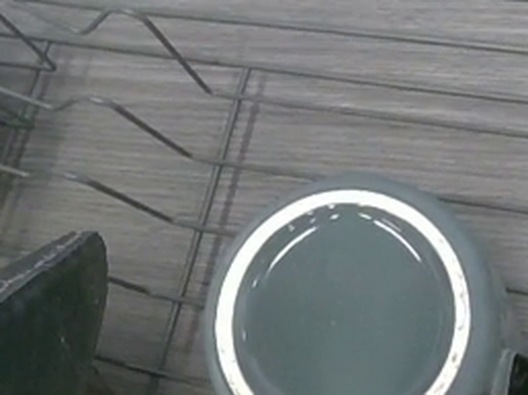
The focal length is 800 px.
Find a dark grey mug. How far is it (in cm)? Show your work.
Location: (365, 357)
Endpoints: (209, 361), (506, 301)
Apparent size = √((506 − 209)² + (361 − 301)²) = 303 px
True size ≈ 8.3 cm
Depth = focal length × true size / apparent size = 800 × 8.3 / 303 = 21.9 cm
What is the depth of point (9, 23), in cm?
39.6
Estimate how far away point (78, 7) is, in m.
0.416
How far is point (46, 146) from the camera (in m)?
0.392
